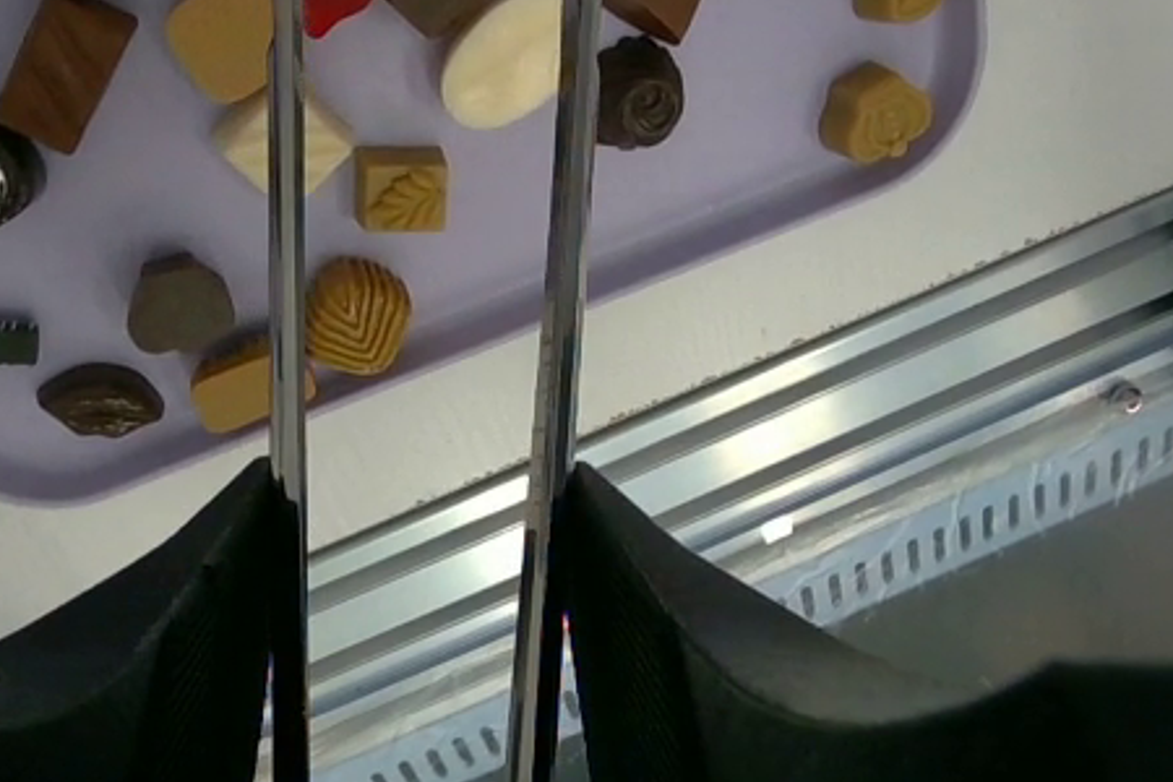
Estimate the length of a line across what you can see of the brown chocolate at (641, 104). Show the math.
Actual size ≈ 2.8 cm
Endpoints: (641, 37), (641, 147)
Size in pixels = 147 - 37 = 110 px
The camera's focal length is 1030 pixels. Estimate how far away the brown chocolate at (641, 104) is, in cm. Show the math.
Distance = focal length * actual size / size in pixels = 1030 * 2.8 / 110 = 26.2 cm
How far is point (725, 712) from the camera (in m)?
0.07
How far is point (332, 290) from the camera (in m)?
0.27
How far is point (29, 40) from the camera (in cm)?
22.5
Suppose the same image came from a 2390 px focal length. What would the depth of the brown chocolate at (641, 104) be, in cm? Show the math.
Distance = focal length * actual size / size in pixels = 2390 * 2.8 / 110 = 60.8 cm
